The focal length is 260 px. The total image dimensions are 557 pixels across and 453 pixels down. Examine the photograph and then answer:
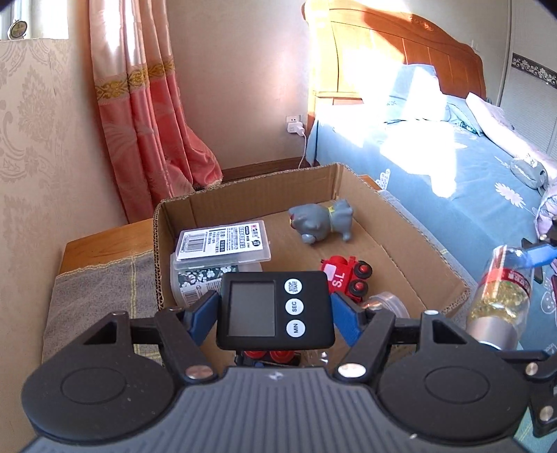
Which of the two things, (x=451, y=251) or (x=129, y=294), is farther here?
(x=451, y=251)

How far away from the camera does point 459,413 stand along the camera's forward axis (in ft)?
0.118

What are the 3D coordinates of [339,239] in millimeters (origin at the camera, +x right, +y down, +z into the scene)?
(81, 7, 320)

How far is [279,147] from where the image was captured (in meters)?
1.483

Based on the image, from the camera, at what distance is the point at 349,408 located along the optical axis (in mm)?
46

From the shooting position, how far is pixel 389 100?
1085 mm

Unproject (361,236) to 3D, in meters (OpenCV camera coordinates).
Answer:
(0.111, 0.003, 0.323)

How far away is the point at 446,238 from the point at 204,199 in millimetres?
686

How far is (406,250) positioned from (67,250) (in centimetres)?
48.5

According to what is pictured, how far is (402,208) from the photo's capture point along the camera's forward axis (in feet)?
1.295

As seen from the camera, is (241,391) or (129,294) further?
(129,294)

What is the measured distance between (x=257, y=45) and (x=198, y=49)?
29.5 centimetres

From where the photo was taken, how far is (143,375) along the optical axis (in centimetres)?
5.3

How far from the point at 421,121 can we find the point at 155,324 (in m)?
1.464

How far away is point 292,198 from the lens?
0.359m

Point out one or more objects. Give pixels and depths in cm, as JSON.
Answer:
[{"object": "wall socket", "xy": [294, 124], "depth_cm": 138.6}, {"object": "wooden bedside cabinet", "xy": [101, 244], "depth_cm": 33.1}, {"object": "pink curtain", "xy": [146, 105], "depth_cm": 60.3}, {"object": "cardboard box", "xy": [432, 265], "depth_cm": 22.4}, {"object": "black digital timer", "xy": [275, 310], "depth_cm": 13.9}]

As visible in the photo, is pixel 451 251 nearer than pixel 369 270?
No

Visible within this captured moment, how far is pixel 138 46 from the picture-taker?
0.478 m
